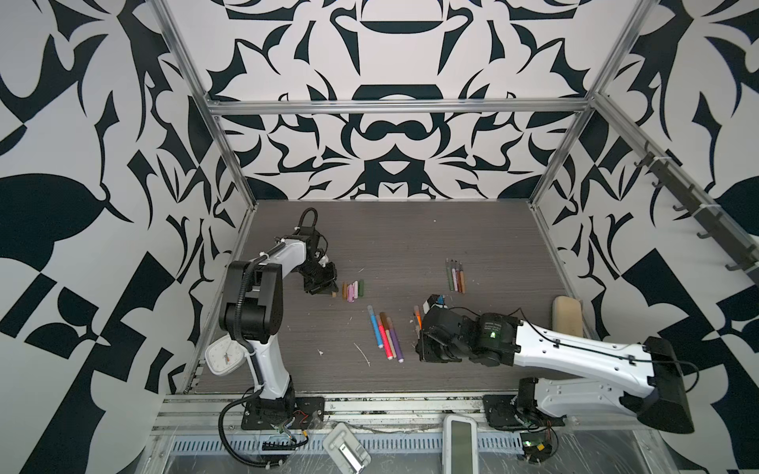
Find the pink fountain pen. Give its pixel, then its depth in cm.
(453, 271), 101.0 cm
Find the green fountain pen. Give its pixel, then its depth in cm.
(448, 270), 101.8 cm
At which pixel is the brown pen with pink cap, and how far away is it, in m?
(458, 271), 1.015 m
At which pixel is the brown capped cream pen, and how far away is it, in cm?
(383, 317), 90.8 cm
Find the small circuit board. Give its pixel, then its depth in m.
(534, 444), 0.719 m
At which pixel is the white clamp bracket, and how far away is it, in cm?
(340, 446), 68.8 cm
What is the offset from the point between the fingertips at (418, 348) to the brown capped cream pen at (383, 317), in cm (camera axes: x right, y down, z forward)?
-8.3, -2.9, 16.8
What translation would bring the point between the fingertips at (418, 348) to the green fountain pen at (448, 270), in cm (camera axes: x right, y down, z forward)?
13.9, -15.7, 27.8
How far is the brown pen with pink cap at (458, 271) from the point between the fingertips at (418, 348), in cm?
36.0
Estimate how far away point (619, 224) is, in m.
0.832
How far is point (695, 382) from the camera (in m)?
0.467
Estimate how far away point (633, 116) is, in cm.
80.6
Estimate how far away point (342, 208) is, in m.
1.253
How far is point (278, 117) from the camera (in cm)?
99.5
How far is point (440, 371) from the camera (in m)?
0.821
